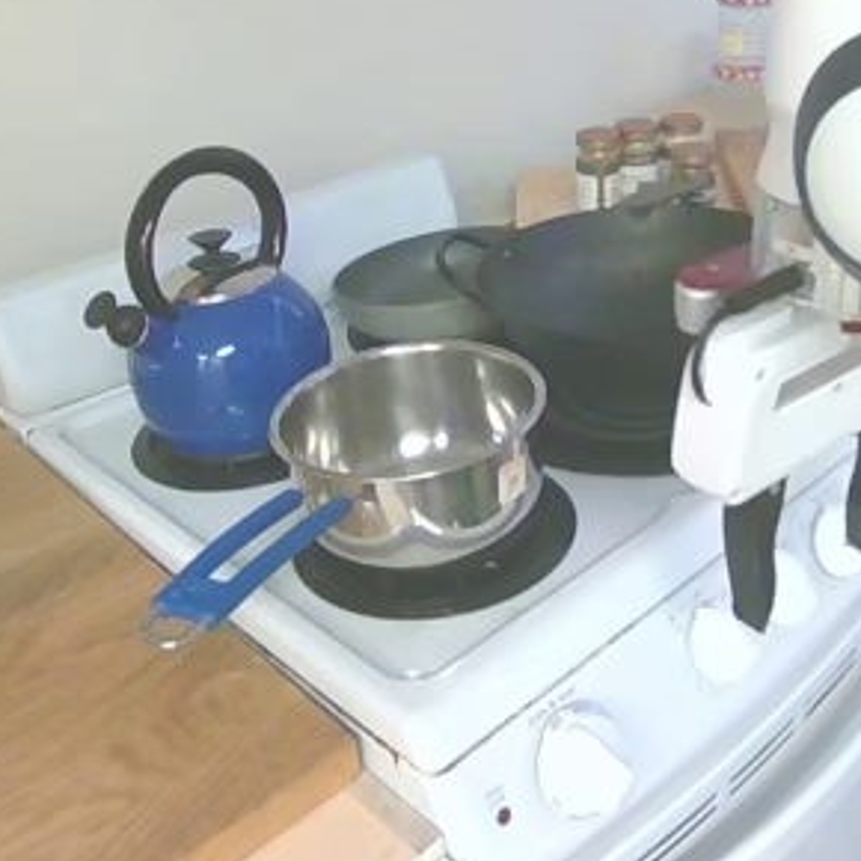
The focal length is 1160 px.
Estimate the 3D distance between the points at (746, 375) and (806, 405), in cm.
5.3
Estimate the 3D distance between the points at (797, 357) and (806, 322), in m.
0.016
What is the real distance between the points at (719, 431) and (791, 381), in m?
0.045
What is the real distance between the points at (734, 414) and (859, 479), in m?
0.168
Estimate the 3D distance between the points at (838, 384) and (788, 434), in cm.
3.8
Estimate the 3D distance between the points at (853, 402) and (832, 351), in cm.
3.6
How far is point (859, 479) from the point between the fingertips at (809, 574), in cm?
5.8
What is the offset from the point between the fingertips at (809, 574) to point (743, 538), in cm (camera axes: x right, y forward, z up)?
-4.6, -4.6, 3.0
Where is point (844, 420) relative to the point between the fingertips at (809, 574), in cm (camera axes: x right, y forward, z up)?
-0.1, -6.1, 9.0
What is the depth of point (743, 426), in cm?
50.4
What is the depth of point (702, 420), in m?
0.511
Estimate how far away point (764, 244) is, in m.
0.534
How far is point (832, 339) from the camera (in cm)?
53.0
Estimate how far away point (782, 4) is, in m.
0.497
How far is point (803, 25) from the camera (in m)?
0.486
